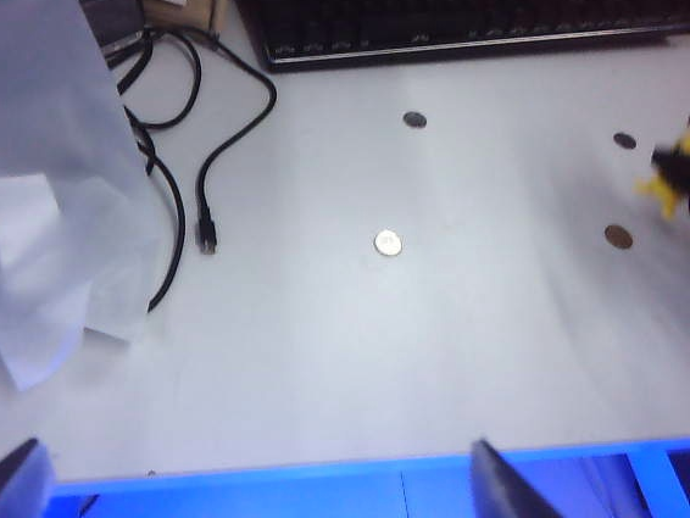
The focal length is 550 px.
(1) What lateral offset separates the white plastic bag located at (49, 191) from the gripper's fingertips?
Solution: Roughly 14.3 centimeters left.
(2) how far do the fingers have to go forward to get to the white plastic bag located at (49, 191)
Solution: 22.3 centimeters along the approach axis.
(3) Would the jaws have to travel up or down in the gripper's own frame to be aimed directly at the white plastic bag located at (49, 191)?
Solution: Move down.
